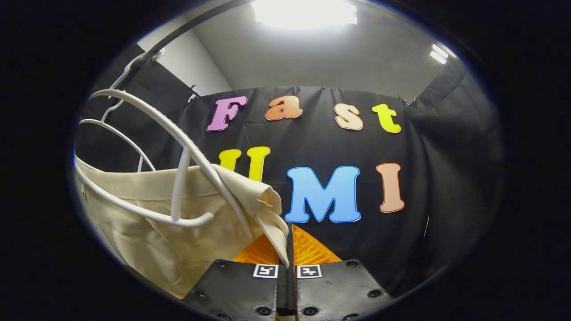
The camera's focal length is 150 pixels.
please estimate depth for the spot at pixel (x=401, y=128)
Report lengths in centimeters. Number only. 68.1
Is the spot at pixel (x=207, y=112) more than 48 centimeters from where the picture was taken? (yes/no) yes
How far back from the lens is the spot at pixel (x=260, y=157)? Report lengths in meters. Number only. 0.725
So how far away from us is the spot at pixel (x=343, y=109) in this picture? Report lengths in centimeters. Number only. 78.3
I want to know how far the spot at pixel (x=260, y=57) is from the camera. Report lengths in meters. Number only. 1.424
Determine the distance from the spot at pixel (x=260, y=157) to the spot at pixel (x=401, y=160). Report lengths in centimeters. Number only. 78.5
